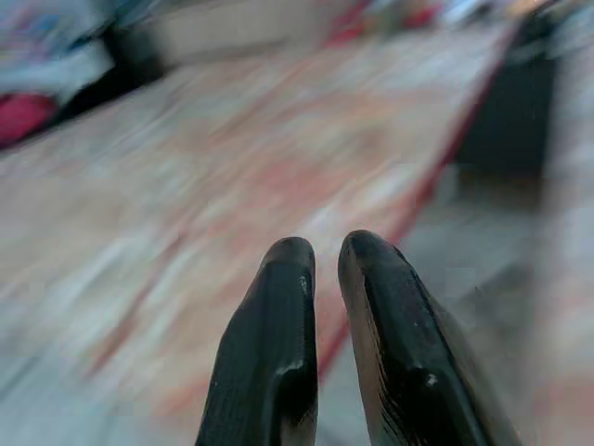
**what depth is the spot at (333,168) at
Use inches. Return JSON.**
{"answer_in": 15.4}

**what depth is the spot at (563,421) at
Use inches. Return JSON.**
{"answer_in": 6.1}

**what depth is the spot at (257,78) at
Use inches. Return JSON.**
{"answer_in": 33.3}

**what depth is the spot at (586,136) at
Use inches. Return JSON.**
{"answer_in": 12.8}

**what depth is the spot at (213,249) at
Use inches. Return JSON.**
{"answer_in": 12.5}

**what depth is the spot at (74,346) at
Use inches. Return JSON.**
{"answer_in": 10.3}

